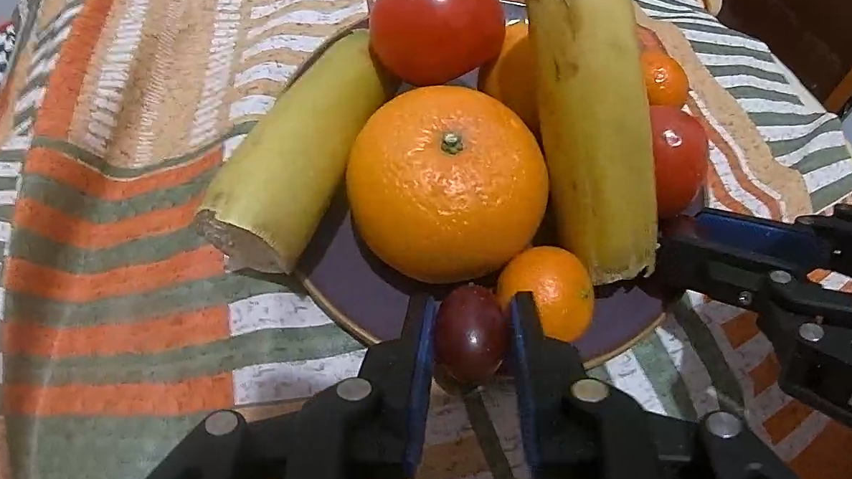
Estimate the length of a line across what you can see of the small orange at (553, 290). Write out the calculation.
Physical span ≈ 3.2 cm
Endpoints: (508, 263), (593, 315)
Apparent span = √((593 - 508)² + (315 - 263)²) = 100 px
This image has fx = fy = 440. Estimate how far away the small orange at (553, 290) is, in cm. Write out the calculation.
Depth = focal length · physical span / apparent span = 440 · 3.2 / 100 = 14.1 cm
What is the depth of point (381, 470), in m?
0.065
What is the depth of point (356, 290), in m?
0.142
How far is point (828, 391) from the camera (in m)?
0.069
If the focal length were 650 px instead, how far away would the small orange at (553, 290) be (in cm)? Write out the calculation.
Depth = focal length · physical span / apparent span = 650 · 3.2 / 100 = 20.8 cm
